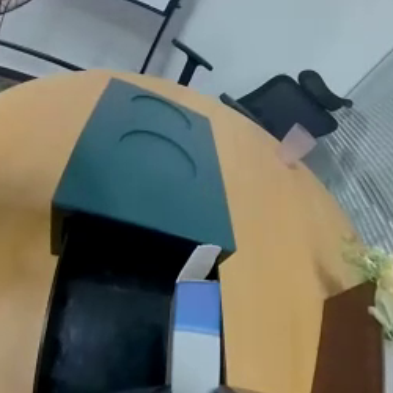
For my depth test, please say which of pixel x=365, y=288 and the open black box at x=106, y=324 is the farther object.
Pixel x=365, y=288
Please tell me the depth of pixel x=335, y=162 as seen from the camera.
1112 millimeters
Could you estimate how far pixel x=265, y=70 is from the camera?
1377 millimeters
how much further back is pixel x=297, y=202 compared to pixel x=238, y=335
311 millimeters
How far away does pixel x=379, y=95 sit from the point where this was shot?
1031 millimeters
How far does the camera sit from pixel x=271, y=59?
1336 millimeters
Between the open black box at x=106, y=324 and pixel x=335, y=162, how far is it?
1244 millimeters
